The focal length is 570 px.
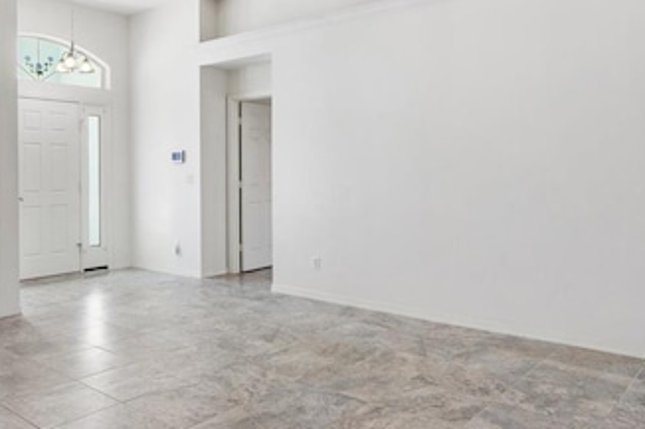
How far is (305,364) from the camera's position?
4.01 metres

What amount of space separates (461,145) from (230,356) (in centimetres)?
263

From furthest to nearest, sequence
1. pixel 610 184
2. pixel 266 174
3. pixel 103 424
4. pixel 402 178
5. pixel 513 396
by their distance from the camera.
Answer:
pixel 266 174
pixel 402 178
pixel 610 184
pixel 513 396
pixel 103 424

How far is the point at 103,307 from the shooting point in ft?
17.3

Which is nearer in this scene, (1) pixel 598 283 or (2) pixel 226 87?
(1) pixel 598 283

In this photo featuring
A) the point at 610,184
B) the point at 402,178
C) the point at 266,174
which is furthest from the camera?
the point at 266,174

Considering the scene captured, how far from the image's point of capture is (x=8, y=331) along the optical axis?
4.32 metres

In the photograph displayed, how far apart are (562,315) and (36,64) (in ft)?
20.1

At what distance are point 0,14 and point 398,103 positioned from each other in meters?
3.66

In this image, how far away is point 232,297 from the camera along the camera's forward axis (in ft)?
19.5

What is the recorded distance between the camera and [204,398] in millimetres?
3280

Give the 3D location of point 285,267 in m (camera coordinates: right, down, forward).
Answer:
(-0.43, 0.56, 6.18)

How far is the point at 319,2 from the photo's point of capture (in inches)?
242

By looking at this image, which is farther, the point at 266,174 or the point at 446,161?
the point at 266,174

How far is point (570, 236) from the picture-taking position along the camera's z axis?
476 cm

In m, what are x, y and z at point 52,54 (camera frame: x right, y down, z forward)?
(-3.45, -2.06, 6.65)

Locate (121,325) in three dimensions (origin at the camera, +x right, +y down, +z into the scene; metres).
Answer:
(-1.73, 0.96, 4.70)

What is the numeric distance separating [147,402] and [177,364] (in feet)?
2.15

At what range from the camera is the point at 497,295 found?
5.07 metres

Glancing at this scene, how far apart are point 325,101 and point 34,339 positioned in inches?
138

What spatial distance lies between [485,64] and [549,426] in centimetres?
286

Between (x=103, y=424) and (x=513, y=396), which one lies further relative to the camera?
(x=513, y=396)

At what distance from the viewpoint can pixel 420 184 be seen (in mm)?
5328
